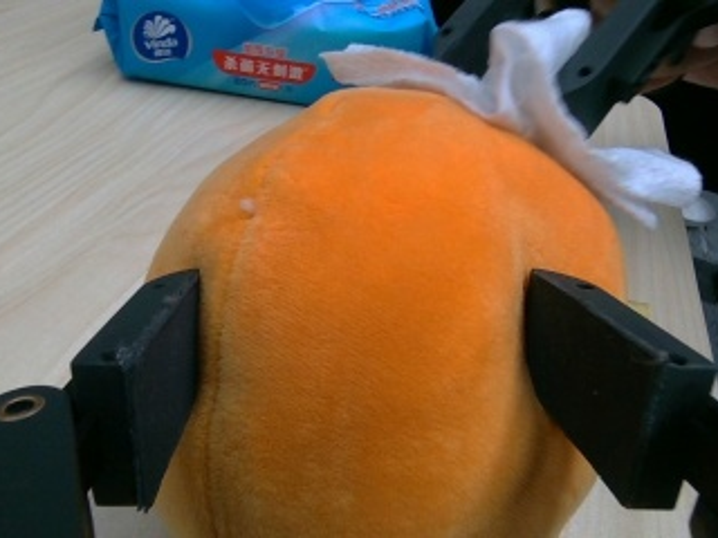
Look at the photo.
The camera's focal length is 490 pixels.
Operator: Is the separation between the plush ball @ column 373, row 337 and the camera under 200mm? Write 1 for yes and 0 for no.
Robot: 1
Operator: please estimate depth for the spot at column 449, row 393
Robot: 77mm.
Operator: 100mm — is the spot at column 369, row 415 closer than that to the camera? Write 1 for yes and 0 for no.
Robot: 1
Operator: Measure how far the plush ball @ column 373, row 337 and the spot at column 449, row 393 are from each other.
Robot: 15mm.
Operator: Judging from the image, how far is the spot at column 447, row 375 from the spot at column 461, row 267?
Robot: 18mm.
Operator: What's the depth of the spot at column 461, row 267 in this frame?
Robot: 82mm.
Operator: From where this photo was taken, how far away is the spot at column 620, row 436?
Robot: 71mm.
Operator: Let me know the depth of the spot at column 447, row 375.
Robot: 78mm.
